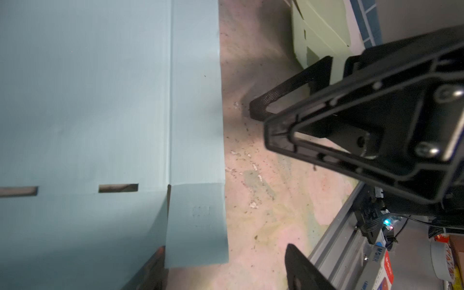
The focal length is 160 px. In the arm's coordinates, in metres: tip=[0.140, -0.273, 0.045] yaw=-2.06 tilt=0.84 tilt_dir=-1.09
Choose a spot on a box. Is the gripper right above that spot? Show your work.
Box: at (376, 279)
Going straight down, the gripper lands at: (220, 251)
Offset right in the image ≈ 0.264 m
Offset up in the image ≈ -0.080 m
Image right, in the arm's axes = (cos(yaw), sin(yaw)) = (cos(-2.06), sin(-2.06)) = (-0.470, -0.883)
Image up, in the arm's axes = (-sin(yaw), cos(yaw)) = (0.883, -0.470)
Move = offset right × image right + offset up × image up = 0.264 × (-0.470, -0.883) + (-0.080) × (0.883, -0.470) = (-0.195, -0.196) m
Target = tip + move = (0.140, -0.273) + (-0.195, -0.196) = (-0.055, -0.469) m
Distance to move = √((-0.195)² + (-0.196)²) = 0.276 m
Lined up (within 0.02 m)? 0.276 ≥ 0.02, so no
